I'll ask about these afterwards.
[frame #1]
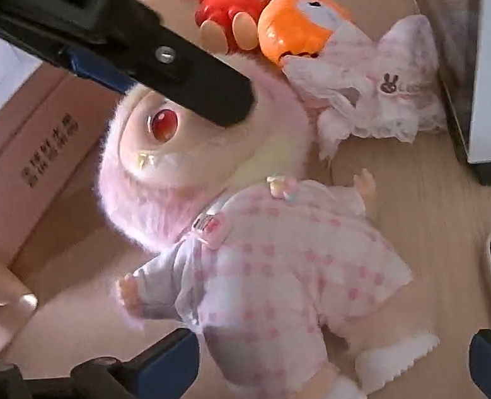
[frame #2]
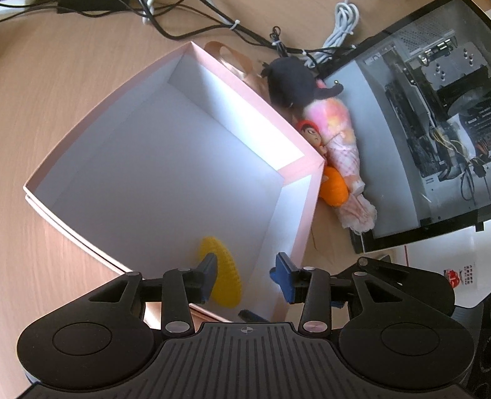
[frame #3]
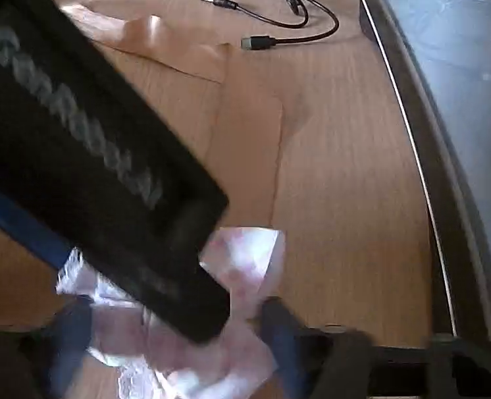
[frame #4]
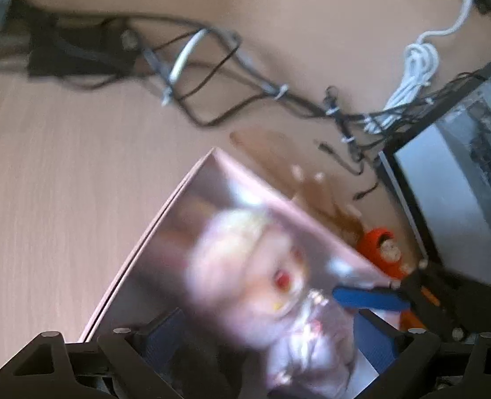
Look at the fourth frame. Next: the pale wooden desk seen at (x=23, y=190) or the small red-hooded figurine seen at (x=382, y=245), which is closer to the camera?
the pale wooden desk
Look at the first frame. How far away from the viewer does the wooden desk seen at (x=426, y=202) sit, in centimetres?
19.6 centimeters
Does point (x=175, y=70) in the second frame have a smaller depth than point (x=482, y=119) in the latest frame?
yes
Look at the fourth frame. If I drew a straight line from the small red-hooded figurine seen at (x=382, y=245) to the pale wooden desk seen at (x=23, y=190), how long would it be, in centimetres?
32.9 centimeters
